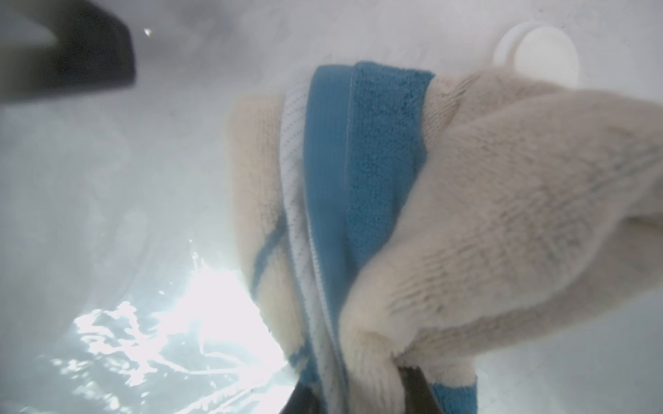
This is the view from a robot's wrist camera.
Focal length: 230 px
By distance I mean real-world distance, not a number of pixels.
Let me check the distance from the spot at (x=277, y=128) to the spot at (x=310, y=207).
It comes to 0.032 metres.
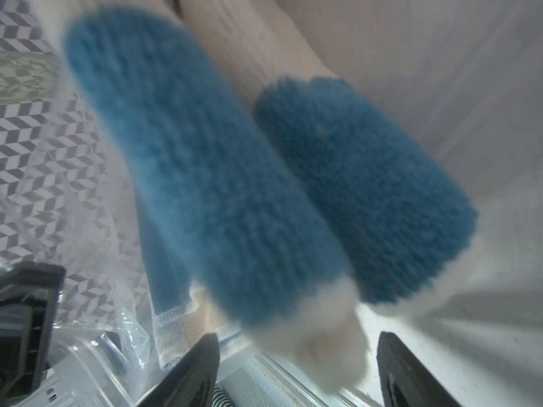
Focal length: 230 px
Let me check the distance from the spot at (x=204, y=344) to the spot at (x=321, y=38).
It comes to 0.102 metres.
